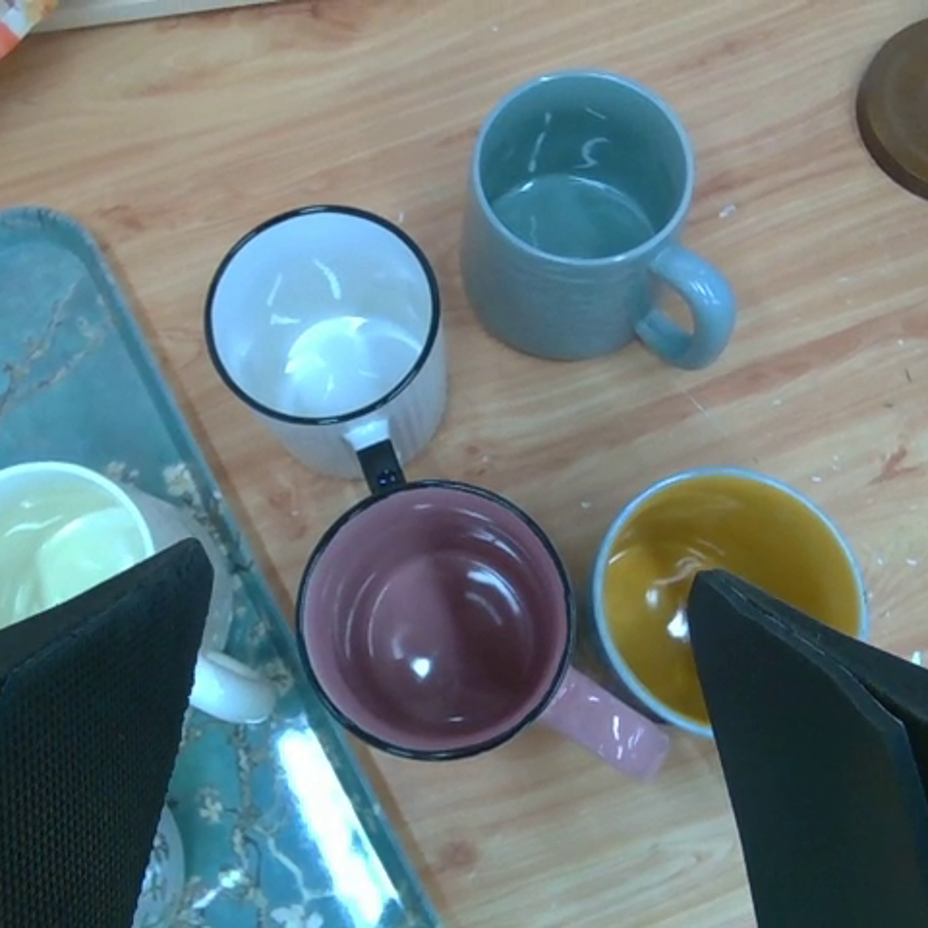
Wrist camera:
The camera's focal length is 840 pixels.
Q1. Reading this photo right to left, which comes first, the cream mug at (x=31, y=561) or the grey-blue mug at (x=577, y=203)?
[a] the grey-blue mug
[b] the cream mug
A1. [a] the grey-blue mug

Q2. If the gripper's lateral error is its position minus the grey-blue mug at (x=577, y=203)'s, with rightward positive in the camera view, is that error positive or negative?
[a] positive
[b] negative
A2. [b] negative

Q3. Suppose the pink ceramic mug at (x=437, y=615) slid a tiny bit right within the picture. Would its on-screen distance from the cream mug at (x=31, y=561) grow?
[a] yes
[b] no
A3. [a] yes

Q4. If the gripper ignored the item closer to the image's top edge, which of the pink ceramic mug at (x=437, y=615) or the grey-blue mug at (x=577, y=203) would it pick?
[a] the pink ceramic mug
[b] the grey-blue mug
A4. [a] the pink ceramic mug

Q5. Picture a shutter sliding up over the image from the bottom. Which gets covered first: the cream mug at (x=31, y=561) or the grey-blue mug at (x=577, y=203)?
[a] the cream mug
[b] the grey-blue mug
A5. [a] the cream mug

